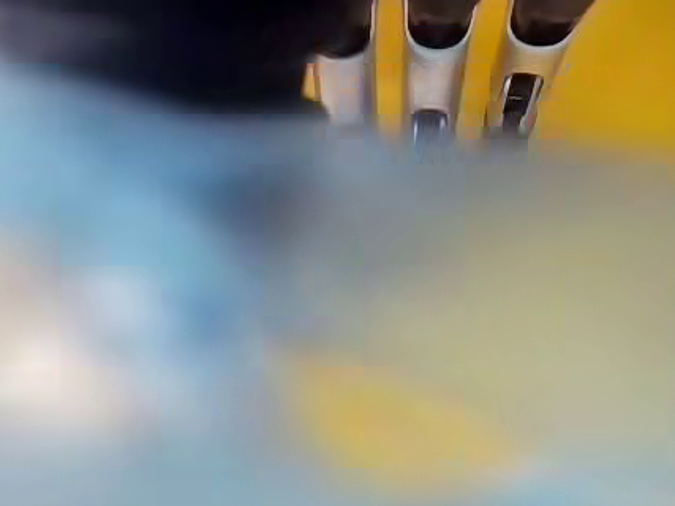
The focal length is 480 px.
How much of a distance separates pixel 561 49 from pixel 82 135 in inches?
4.45

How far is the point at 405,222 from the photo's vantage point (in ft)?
0.432

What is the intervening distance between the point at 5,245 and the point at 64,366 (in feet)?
0.129

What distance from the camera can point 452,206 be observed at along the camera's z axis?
0.130 meters

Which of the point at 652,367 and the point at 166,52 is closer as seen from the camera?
the point at 166,52

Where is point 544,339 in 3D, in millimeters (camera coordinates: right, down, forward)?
(59, 25, 133)

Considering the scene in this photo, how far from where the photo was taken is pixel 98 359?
145 millimetres

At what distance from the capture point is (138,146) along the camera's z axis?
4.89 inches

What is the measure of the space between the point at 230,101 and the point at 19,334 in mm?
107

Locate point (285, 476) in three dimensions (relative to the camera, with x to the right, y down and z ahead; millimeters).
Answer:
(-16, 67, 142)

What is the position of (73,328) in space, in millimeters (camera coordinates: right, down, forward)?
(-79, 22, 144)

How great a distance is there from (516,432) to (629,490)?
0.035 meters

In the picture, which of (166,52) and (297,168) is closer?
(166,52)

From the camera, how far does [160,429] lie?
0.472ft

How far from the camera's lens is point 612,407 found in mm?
130

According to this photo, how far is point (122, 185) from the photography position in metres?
0.129

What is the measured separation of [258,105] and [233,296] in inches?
2.32

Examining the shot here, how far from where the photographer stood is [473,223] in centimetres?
13.1

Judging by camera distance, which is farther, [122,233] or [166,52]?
[122,233]

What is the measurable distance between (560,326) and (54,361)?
15.0 cm

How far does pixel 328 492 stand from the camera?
0.140 meters
